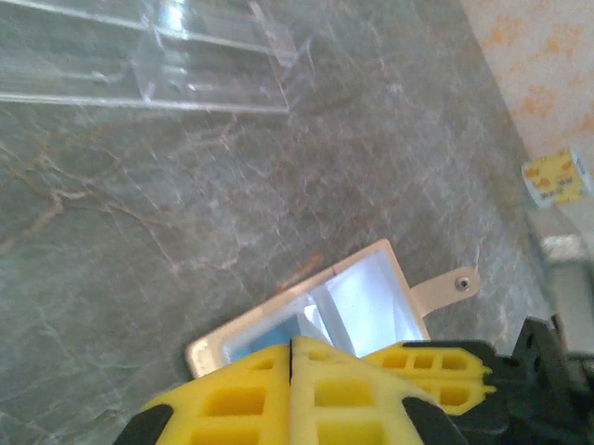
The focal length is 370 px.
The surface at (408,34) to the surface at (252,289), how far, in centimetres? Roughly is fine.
39 centimetres
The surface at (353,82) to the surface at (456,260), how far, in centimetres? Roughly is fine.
18 centimetres
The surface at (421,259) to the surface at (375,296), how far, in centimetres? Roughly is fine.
8 centimetres
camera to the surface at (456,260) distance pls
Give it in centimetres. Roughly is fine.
32 centimetres
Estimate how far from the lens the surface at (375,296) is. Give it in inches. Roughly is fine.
9 inches
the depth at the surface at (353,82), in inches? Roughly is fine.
12 inches
